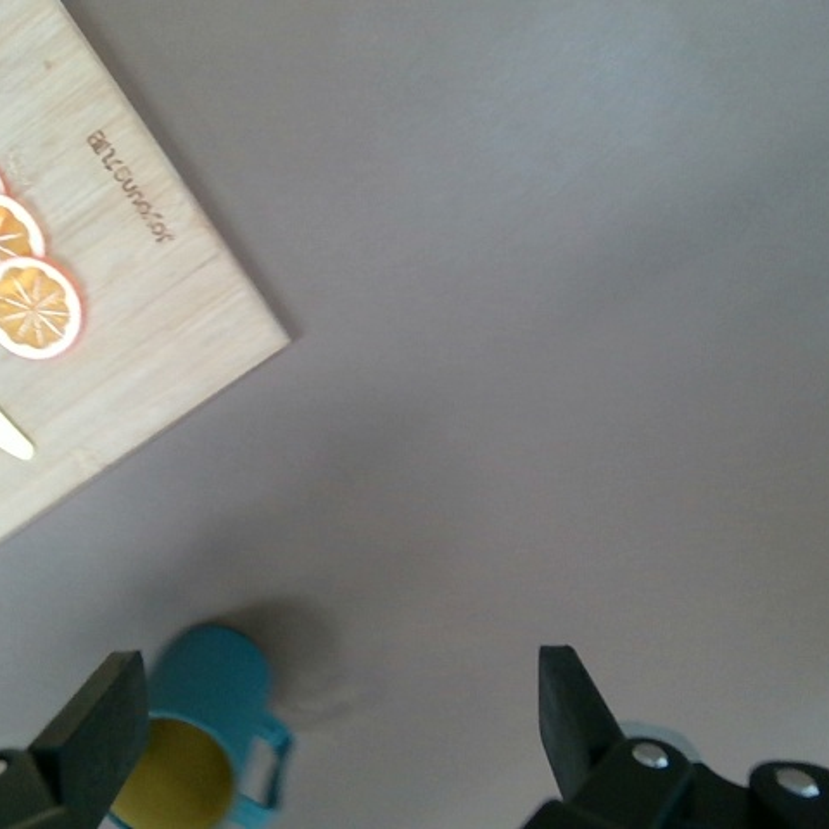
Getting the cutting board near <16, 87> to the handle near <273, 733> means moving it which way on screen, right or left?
Right
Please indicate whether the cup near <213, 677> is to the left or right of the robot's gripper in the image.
Left
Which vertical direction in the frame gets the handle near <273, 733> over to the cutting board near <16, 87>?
Up
